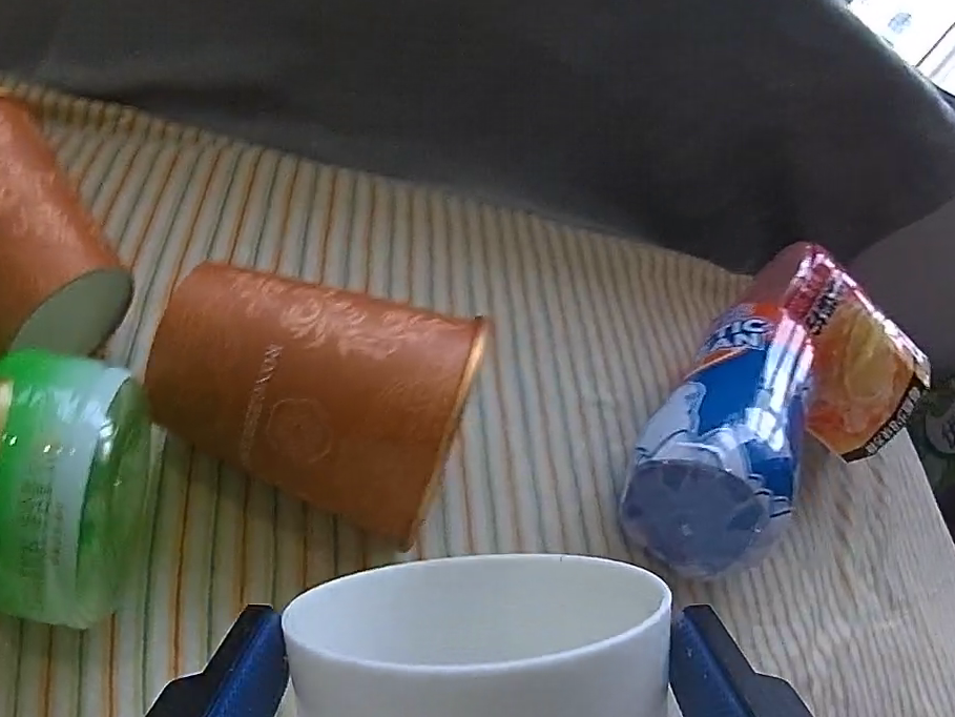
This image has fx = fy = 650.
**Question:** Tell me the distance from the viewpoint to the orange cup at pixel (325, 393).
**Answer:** around 15.7 centimetres

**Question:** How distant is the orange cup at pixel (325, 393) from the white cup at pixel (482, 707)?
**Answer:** around 9.5 centimetres

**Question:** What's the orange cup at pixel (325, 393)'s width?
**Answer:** around 5.5 centimetres

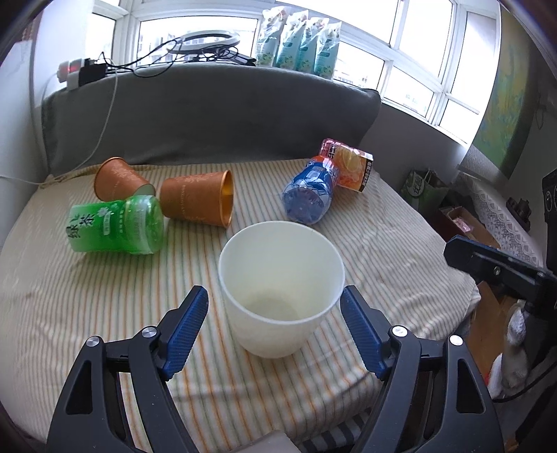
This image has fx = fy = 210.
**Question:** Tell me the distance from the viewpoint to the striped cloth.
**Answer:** around 12.9 centimetres

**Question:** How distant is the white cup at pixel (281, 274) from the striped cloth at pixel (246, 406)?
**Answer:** around 11.6 centimetres

